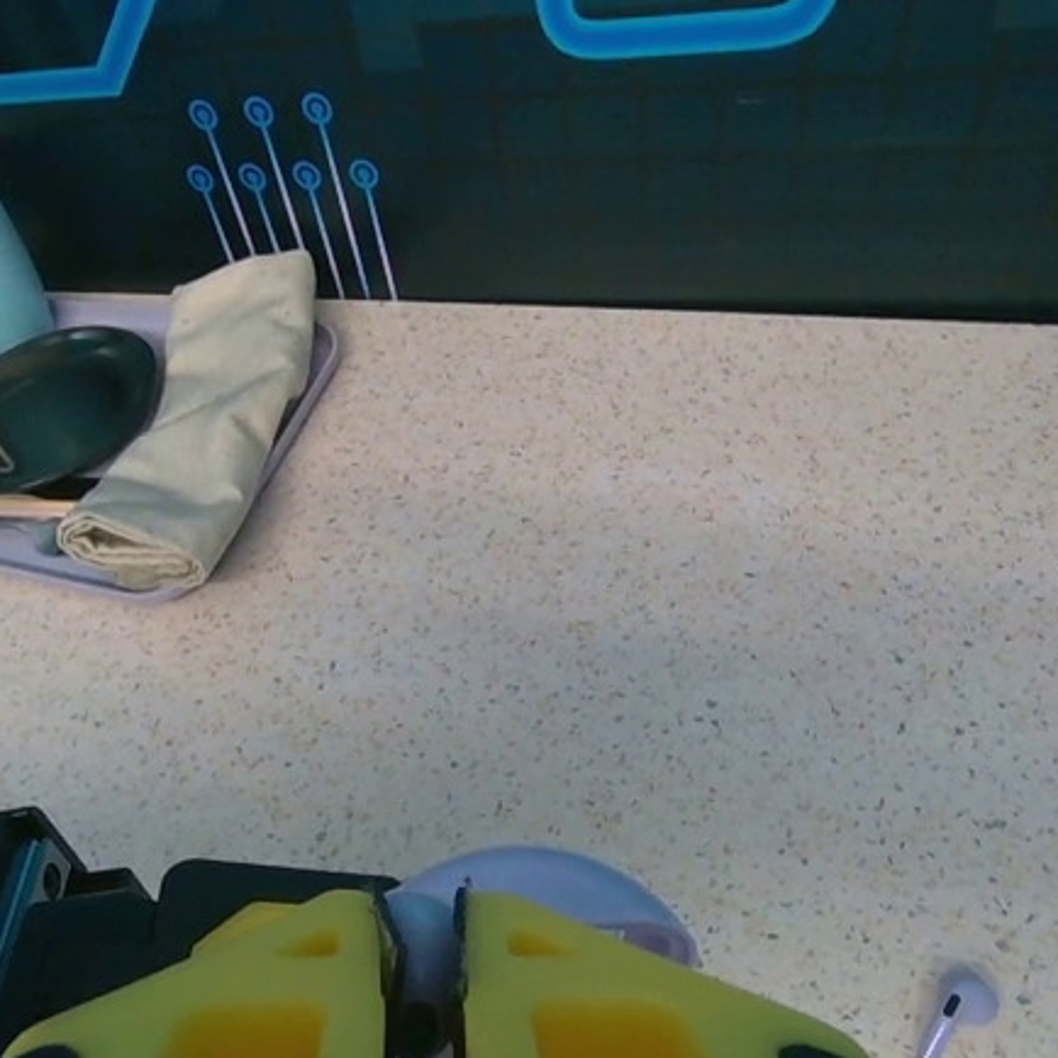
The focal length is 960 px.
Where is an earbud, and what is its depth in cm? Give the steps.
Location: (969, 1003)
Edges: (922, 1033), (987, 982)
Span in the image = √((987 − 922)² + (1033 − 982)²) = 83 px
Real span ≈ 2.8 cm
Distance = focal length × real span ÷ span in the image = 960 × 2.8 ÷ 83 = 32.4 cm
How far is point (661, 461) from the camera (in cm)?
48.3
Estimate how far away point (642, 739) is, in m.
0.393
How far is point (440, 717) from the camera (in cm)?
41.9
